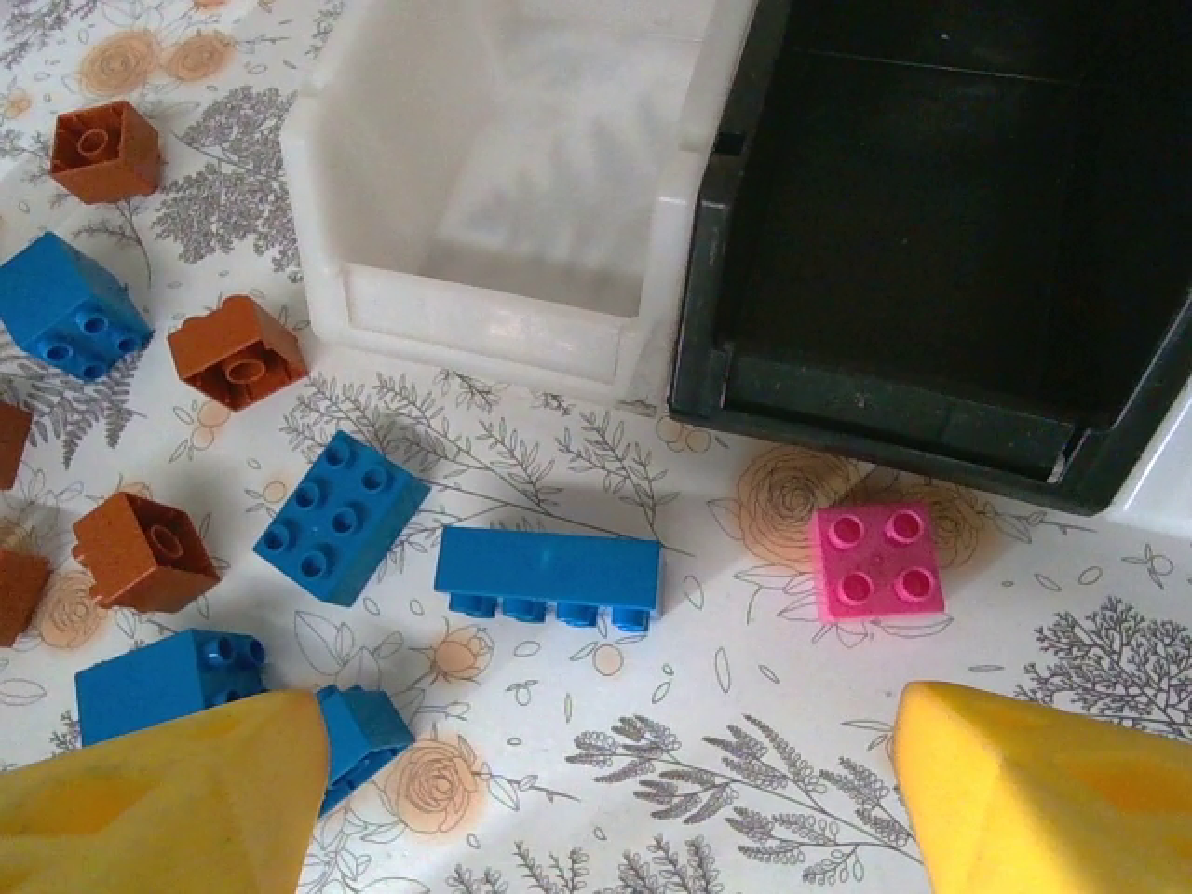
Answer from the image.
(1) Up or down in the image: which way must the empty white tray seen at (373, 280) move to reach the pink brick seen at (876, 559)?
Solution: down
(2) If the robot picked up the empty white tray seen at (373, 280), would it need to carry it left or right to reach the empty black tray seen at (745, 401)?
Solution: right
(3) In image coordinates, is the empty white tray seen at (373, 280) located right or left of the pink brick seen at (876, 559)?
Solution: left
